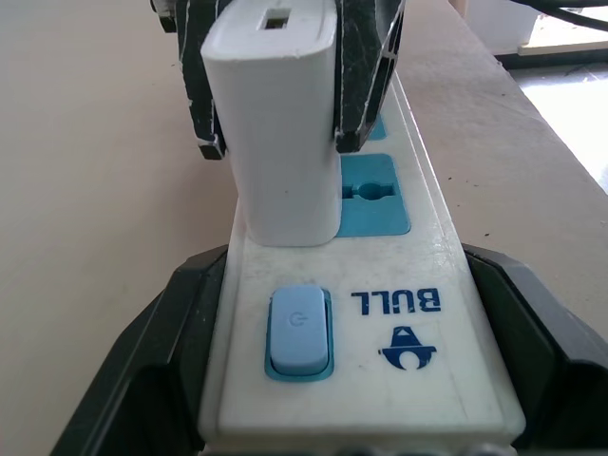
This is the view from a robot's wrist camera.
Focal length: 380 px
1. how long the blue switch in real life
1.9cm.
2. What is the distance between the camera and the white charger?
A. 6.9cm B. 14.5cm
A.
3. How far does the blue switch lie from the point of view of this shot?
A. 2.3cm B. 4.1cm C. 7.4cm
C.
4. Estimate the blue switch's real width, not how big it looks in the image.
1.1cm.
